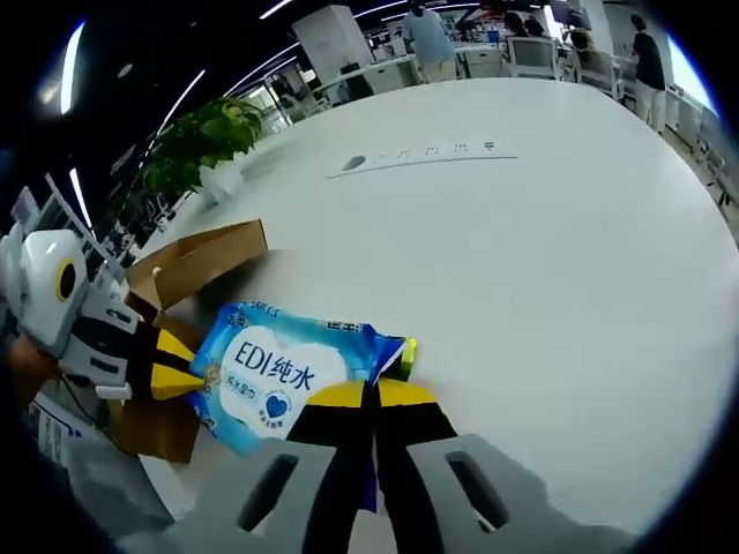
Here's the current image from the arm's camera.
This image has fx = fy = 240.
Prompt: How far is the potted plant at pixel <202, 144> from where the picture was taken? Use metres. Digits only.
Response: 0.432

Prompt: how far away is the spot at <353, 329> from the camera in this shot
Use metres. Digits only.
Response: 0.137

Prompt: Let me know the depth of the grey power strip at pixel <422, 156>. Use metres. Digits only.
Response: 0.309

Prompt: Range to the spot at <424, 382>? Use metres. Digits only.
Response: 0.143

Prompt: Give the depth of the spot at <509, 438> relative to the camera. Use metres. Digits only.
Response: 0.100

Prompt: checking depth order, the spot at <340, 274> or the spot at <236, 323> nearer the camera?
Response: spot at <236, 323>

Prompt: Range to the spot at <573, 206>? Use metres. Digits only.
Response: 0.171

